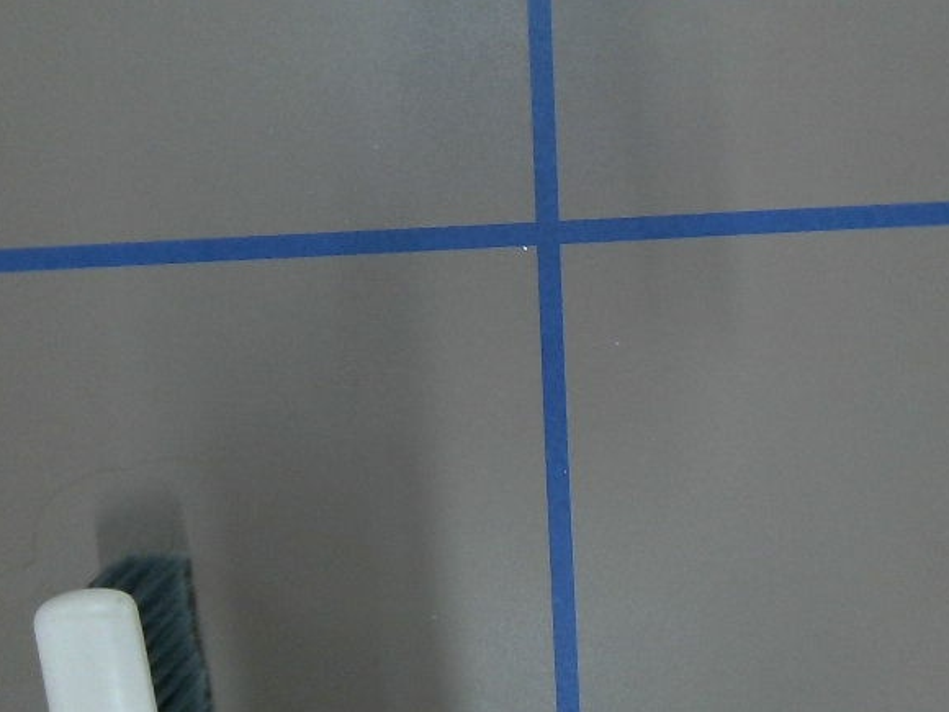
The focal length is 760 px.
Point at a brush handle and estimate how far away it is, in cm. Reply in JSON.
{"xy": [85, 629], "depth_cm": 26.9}
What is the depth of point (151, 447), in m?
0.326
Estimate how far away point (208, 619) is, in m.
0.327
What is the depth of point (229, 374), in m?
0.325
